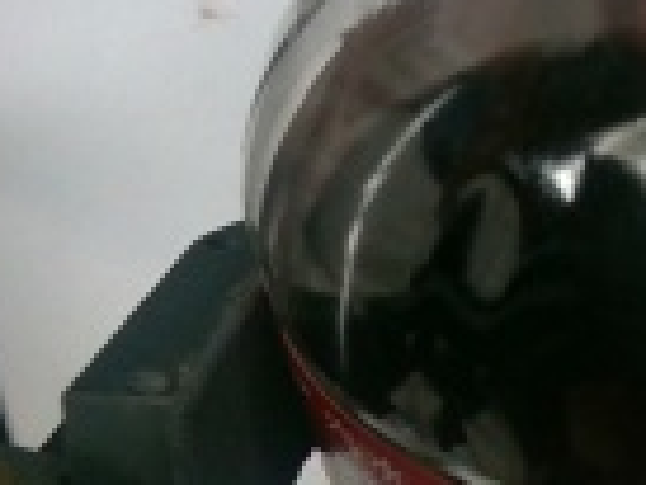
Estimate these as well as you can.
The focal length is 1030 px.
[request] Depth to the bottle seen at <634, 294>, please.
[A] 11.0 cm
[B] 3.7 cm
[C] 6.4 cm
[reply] [C]
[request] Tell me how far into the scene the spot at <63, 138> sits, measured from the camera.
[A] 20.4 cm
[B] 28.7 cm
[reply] [B]
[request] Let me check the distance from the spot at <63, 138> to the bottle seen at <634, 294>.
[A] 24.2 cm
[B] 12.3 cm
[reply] [A]
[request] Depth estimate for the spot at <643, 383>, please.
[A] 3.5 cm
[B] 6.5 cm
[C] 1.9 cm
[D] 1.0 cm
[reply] [B]
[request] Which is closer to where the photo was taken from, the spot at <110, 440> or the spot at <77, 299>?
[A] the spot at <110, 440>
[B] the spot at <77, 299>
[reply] [A]
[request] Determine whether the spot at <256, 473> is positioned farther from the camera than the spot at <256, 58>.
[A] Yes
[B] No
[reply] [B]
